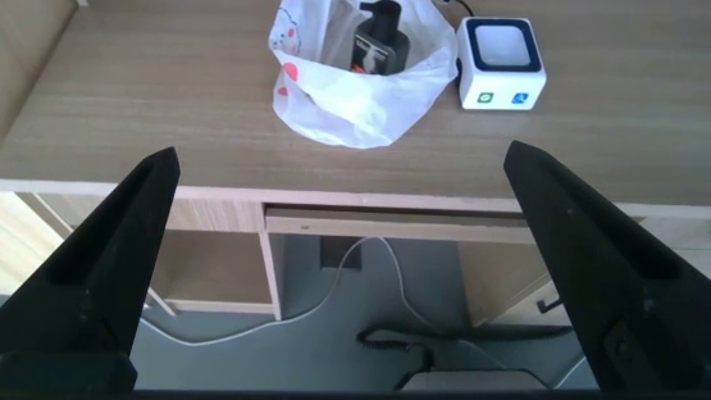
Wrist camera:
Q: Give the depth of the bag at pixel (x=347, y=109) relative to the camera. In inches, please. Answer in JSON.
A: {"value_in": 18.3}
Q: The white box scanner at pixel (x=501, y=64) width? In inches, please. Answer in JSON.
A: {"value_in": 3.8}
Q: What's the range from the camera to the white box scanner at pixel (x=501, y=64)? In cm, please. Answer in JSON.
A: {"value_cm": 52.2}
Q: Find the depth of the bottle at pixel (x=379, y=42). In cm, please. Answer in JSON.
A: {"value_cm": 47.7}
